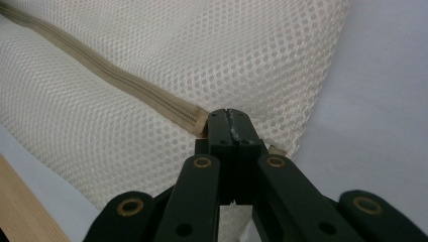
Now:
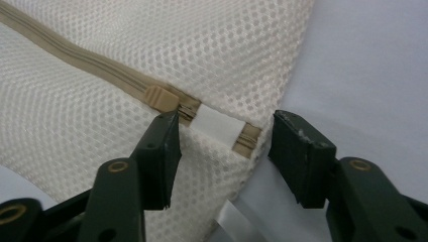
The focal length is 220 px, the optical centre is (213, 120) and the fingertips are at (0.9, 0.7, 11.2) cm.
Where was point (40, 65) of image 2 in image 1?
[88, 85]
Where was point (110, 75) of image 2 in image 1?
[145, 95]
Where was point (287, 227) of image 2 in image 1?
out of view
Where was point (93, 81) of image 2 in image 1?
[130, 101]
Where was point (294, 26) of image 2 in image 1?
[320, 52]
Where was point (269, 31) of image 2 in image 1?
[295, 58]
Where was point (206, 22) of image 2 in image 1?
[234, 49]
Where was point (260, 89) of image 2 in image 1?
[285, 113]
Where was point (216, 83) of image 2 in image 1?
[242, 106]
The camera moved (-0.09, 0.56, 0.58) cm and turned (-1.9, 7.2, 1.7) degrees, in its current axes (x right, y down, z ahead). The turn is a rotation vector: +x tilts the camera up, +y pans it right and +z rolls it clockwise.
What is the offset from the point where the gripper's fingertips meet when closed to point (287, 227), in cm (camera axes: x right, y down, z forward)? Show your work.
In image 1: out of view, so can't triangulate
Depth by eye ≈ 11.8 cm
Right of the camera = (x - centre x) × depth / focal length = (287 - 213) × 11.8 / 220 = 4.0 cm
Down from the camera = (y - centre y) × depth / focal length = (227 - 120) × 11.8 / 220 = 5.7 cm
Offset = (right, down, depth) - fingertips = (4.0, 5.7, 11.8) - (0.9, 0.7, 11.2) = (3.1, 5.0, 0.6) cm
Between the fingers? no
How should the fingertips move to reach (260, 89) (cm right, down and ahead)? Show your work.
In image 1: (285, 113)
Lens distortion: small, but there's too little parallax to triangulate reliably
Depth by eye ≈ 10.0 cm
Right of the camera = (x - centre x) × depth / focal length = (260 - 213) × 10.0 / 220 = 2.1 cm
Down from the camera = (y - centre y) × depth / focal length = (89 - 120) × 10.0 / 220 = -1.4 cm
Offset = (right, down, depth) - fingertips = (2.1, -1.4, 10.0) - (0.9, 0.7, 11.2) = (1.2, -2.1, -1.2) cm
Between the fingers? no
